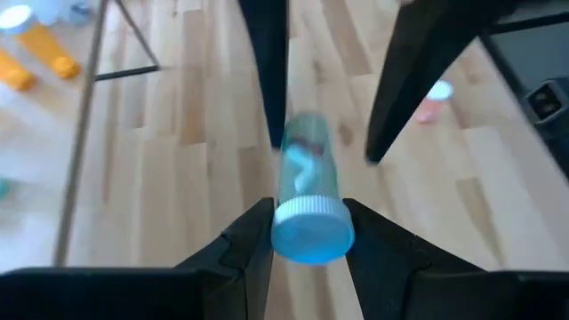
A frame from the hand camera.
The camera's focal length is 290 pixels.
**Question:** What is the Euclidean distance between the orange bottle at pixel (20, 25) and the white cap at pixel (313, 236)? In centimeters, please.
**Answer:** 29 cm.

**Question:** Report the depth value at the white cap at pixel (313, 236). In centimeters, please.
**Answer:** 9 cm.

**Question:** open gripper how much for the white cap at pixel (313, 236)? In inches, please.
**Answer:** 1 in.

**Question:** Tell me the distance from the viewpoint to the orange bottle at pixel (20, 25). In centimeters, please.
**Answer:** 23 cm.

